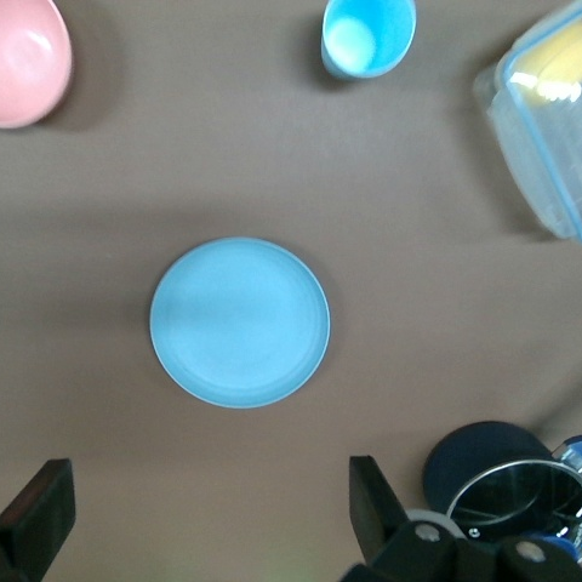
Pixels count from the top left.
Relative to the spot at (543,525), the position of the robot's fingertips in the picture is higher.
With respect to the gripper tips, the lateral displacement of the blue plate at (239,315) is 0.01 m to the right.
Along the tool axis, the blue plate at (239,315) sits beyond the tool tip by 0.38 m.
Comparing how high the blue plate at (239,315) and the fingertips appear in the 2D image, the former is higher.
